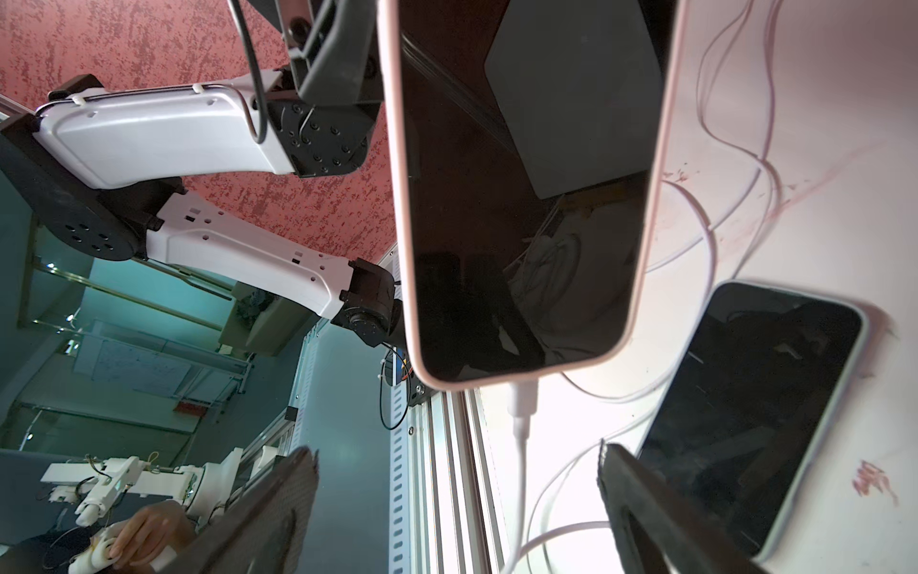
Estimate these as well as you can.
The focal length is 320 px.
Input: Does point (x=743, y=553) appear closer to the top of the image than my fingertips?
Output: No
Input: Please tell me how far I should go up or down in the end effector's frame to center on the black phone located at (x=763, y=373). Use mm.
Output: Down by 46 mm
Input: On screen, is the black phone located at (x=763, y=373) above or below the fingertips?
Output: Above
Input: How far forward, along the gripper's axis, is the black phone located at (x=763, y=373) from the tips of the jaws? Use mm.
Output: 90 mm
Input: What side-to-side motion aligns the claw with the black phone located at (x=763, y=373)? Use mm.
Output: Right by 188 mm
